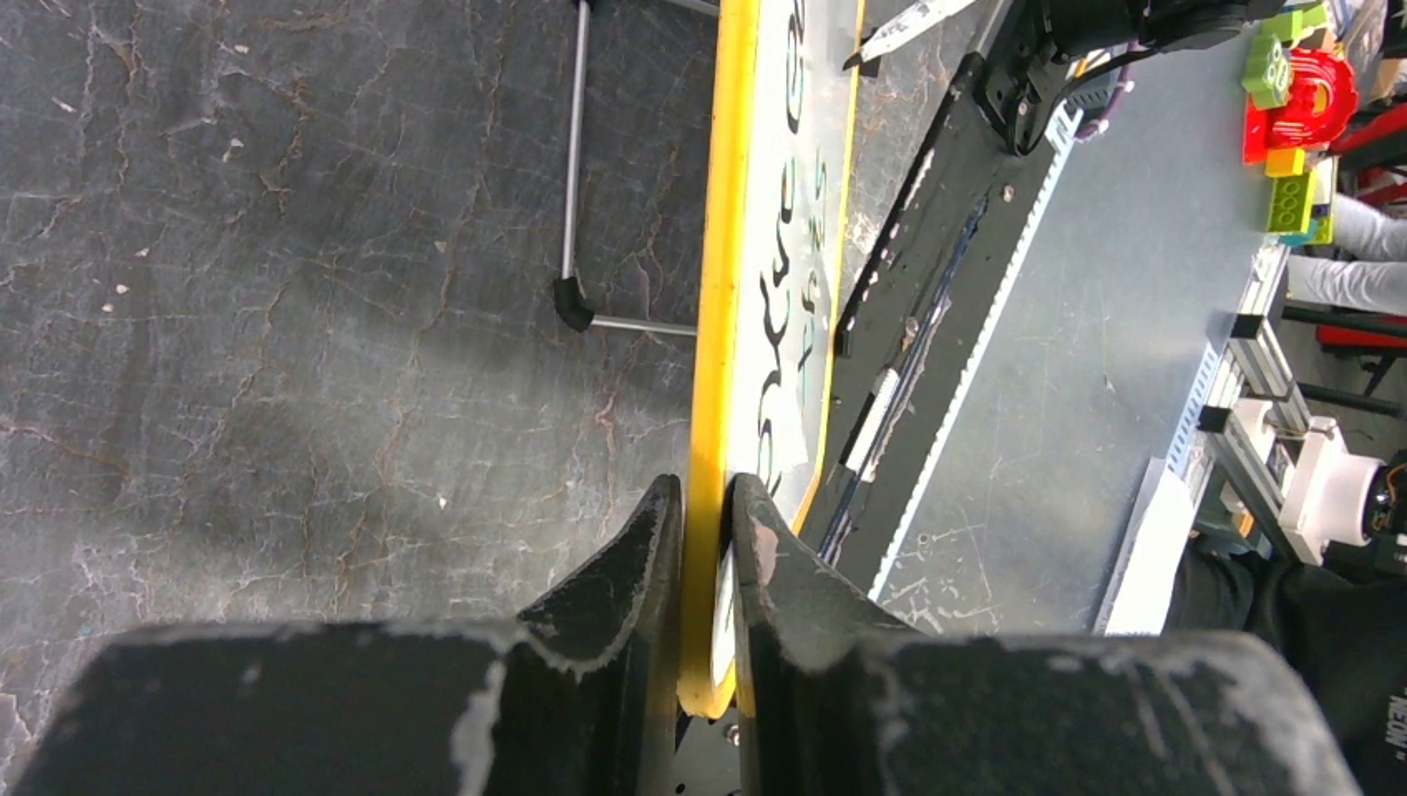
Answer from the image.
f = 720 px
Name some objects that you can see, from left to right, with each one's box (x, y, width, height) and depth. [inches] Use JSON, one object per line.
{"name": "metal rod stand", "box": [553, 0, 164, 337], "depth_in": 12.7}
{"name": "white paper sheet", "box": [1095, 458, 100, 177], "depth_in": 27.7}
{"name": "yellow toy block", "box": [1264, 148, 43, 29], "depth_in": 28.8}
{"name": "green toy block", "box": [1266, 171, 50, 64], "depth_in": 30.0}

